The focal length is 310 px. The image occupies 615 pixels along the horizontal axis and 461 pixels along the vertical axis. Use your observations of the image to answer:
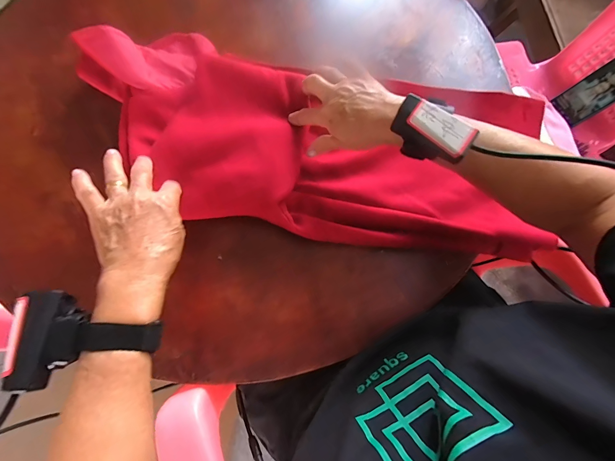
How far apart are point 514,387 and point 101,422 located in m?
0.279

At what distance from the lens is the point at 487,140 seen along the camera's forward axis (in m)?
0.290

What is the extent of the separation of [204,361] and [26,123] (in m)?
0.403

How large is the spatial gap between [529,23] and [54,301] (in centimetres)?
125.1

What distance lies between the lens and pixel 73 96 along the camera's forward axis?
0.437 metres

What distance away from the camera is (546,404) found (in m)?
0.178

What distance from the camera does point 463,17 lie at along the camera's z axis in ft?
1.644

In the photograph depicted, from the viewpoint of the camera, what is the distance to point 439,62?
0.479 metres

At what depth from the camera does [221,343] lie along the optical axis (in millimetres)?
347

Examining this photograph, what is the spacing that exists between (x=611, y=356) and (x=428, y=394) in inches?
4.78

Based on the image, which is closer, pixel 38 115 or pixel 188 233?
pixel 188 233

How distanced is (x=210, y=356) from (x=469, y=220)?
34.4 centimetres

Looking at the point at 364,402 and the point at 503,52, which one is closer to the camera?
the point at 364,402

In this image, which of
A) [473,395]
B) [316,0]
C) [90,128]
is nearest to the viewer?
[473,395]

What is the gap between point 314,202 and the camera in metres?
0.374

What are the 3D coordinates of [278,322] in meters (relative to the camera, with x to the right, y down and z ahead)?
(-0.034, 0.108, 0.357)

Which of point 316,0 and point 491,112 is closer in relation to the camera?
point 491,112

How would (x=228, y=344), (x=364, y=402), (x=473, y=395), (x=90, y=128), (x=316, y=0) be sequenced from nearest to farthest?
1. (x=473, y=395)
2. (x=364, y=402)
3. (x=228, y=344)
4. (x=90, y=128)
5. (x=316, y=0)

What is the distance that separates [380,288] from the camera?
1.209 feet

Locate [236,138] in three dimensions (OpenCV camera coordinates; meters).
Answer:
(-0.089, -0.115, 0.382)

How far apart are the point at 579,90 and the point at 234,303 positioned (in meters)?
0.777

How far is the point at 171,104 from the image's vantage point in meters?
0.407

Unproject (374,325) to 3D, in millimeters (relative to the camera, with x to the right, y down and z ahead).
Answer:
(77, 110, 351)
